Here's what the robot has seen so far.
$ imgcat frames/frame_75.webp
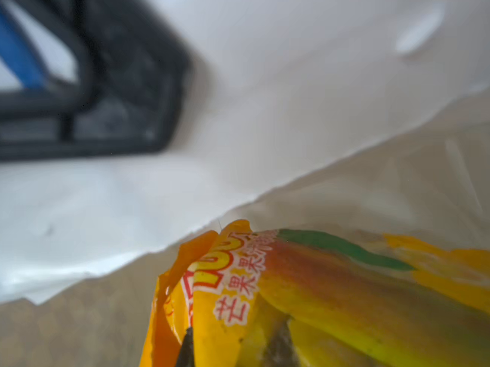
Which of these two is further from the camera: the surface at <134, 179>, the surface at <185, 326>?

the surface at <185, 326>

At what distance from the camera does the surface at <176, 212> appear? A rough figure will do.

about 2 inches

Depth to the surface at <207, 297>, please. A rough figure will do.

about 3 inches

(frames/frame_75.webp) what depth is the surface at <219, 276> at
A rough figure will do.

about 3 inches

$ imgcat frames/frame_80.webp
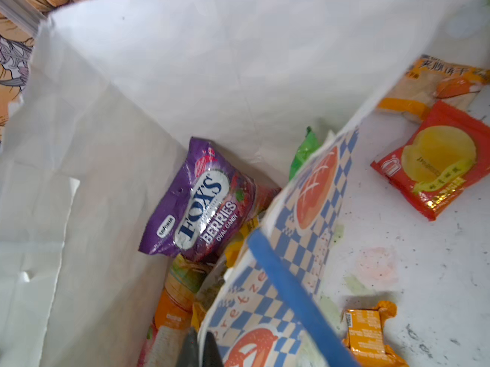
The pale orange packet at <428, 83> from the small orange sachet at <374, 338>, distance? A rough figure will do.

about 11 inches

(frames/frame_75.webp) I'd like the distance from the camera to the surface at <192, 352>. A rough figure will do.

about 3 inches

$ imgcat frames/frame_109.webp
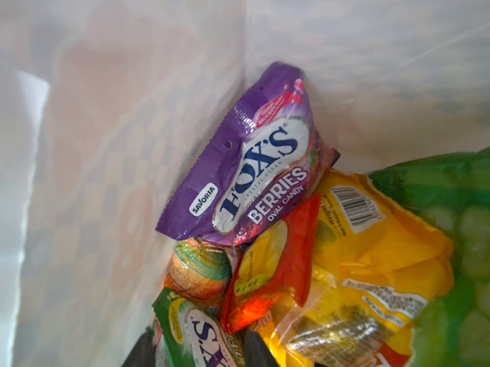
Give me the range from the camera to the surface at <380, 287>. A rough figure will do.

about 6 inches

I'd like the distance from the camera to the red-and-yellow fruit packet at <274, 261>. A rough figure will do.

about 7 inches

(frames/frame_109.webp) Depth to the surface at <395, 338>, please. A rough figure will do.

about 6 inches

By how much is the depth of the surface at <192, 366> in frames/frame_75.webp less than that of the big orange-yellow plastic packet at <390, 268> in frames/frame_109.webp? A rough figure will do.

4 inches

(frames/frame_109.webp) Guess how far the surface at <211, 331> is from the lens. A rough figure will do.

about 7 inches

